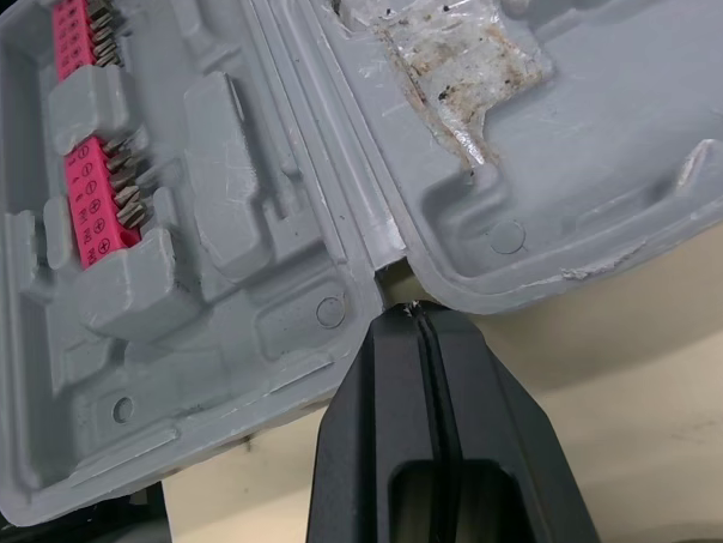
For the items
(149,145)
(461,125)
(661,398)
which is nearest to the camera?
(661,398)

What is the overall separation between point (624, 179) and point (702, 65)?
0.102ft

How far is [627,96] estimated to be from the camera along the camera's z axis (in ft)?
0.343

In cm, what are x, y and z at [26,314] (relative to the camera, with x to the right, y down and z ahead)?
(-10.6, 1.4, 14.9)

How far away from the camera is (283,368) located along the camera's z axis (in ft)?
0.336

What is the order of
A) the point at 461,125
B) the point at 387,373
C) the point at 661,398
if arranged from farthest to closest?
1. the point at 461,125
2. the point at 661,398
3. the point at 387,373

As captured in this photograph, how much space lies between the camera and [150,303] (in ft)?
0.420

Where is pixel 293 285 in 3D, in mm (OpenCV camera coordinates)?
(-18, 4, 123)

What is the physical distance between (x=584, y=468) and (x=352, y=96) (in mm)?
100

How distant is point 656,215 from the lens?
0.078 meters

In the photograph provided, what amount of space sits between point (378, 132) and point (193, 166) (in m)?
0.059

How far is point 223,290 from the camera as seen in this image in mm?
132

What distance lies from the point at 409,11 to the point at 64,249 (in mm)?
127

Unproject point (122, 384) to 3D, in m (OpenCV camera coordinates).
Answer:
(-0.069, 0.032, 0.135)

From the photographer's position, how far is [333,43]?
0.124 m

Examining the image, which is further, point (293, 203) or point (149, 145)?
point (149, 145)

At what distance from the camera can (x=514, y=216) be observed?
106 mm

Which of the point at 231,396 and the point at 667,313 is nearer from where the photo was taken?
the point at 667,313

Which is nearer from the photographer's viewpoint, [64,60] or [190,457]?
[190,457]

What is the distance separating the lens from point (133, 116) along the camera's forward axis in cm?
16.3

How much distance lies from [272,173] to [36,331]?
9.1 centimetres

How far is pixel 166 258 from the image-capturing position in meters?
0.130

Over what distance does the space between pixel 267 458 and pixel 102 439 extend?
4.9 centimetres
